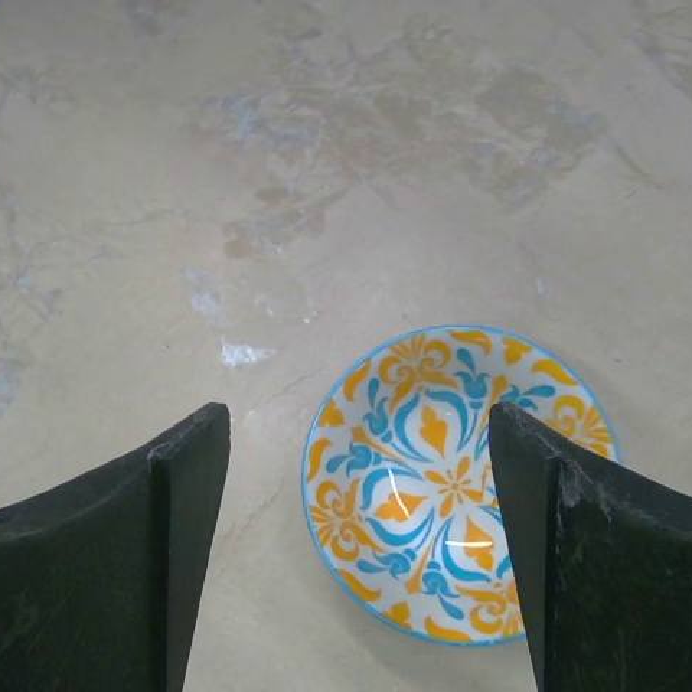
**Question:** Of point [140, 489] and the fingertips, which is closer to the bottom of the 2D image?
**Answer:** point [140, 489]

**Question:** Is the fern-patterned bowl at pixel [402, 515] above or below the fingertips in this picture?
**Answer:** below

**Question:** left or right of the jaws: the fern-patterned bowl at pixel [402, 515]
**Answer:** right

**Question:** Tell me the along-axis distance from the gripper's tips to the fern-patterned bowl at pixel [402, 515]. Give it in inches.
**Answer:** 0.9 inches

